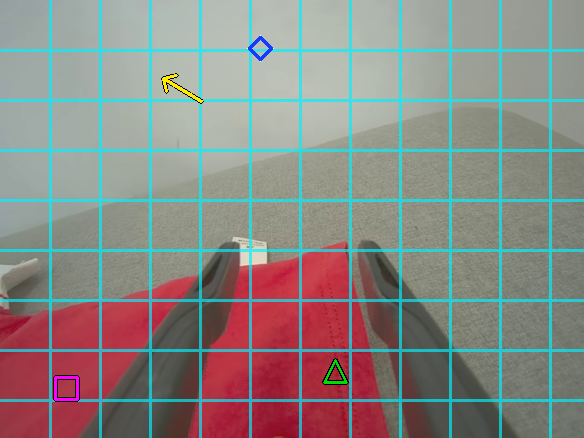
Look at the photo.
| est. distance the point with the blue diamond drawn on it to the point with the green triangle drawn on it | 426mm |
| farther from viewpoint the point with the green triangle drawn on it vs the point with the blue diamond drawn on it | the point with the blue diamond drawn on it |
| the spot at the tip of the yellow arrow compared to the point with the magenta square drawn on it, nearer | the point with the magenta square drawn on it |
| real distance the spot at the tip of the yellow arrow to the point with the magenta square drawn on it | 403mm |
